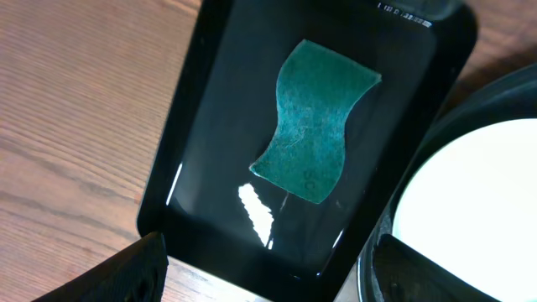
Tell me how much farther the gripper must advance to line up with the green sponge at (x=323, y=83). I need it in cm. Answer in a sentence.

The along-axis distance from the fingertips to the green sponge works out to 13.7 centimetres.

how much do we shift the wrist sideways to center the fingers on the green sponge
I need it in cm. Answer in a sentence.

The left-right offset of the green sponge with respect to the end effector is 4.1 centimetres to the right.

